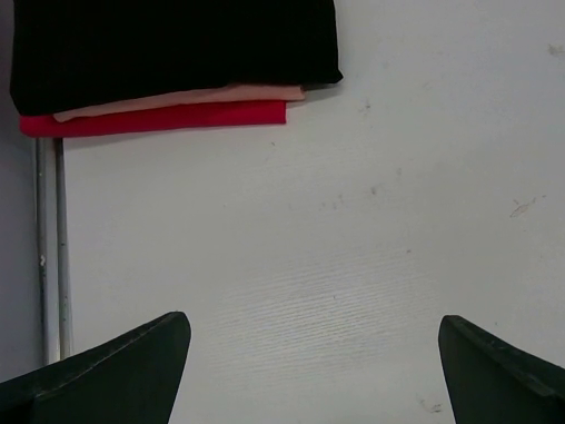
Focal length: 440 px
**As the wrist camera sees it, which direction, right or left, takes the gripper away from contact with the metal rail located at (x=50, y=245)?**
right

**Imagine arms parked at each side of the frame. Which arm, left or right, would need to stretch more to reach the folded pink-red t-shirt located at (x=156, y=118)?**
right

